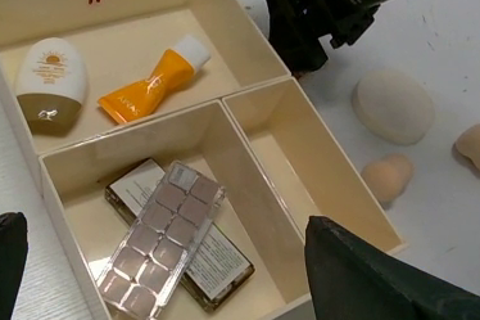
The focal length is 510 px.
the speckled brown palette span:
126 mm.
width (the speckled brown palette):
51 mm.
nearest to cam (the speckled brown palette|the cream bottle at pixel 53,80):
The speckled brown palette.
